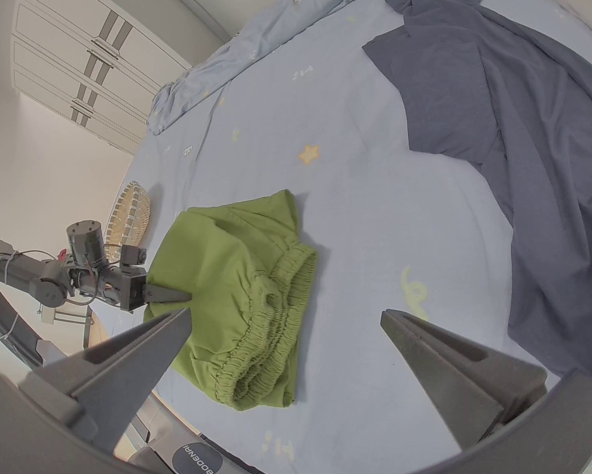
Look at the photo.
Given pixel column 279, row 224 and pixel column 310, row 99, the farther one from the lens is pixel column 310, row 99.
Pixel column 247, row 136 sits 39.8 centimeters from the camera.
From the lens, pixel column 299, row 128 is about 32.4 centimeters away.
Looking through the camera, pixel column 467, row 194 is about 17.5 centimeters away.
